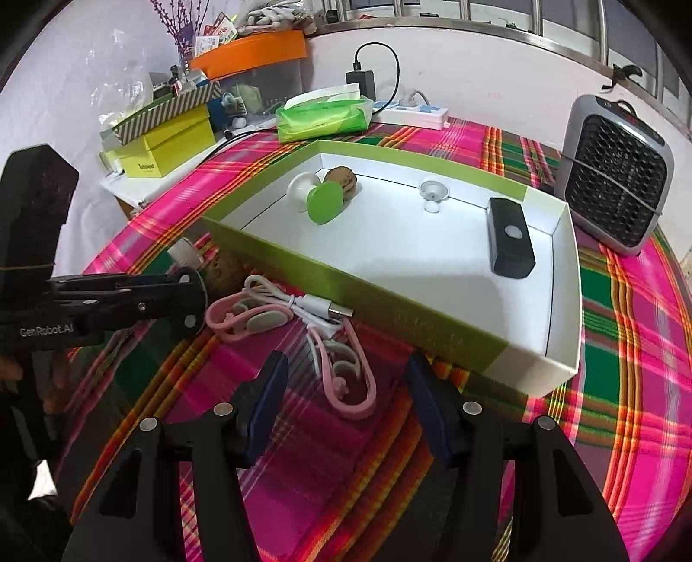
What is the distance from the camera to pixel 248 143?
0.377 m

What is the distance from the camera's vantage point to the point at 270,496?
9.0 centimetres

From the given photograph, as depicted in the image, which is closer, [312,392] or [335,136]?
[312,392]

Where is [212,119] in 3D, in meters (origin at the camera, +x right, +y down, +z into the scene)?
(-0.322, -0.416, 0.491)

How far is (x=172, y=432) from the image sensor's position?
0.064m

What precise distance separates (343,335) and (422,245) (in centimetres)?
8.6

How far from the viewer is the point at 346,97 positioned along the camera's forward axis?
318 mm

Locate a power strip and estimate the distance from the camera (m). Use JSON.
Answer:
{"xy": [416, 114], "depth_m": 0.341}

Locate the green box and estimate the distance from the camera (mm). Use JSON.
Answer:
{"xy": [346, 298], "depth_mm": 133}

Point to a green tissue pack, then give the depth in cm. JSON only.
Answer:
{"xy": [324, 117], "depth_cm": 32.1}

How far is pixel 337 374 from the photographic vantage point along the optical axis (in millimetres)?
125

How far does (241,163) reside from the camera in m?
0.316

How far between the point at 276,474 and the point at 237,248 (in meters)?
0.140

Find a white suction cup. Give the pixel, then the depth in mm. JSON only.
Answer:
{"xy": [433, 192], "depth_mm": 191}

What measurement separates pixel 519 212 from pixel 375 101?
39.2 cm

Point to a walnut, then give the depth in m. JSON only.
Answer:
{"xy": [342, 181], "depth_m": 0.199}

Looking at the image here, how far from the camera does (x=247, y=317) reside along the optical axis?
0.452 ft

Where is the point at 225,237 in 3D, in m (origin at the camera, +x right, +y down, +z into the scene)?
(-0.081, -0.035, 0.167)

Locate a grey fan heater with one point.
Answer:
(618,189)

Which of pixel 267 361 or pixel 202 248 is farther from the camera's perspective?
pixel 202 248

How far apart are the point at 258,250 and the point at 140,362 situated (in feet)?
0.383

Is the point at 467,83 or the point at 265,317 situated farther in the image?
the point at 467,83

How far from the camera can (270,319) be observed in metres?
0.143
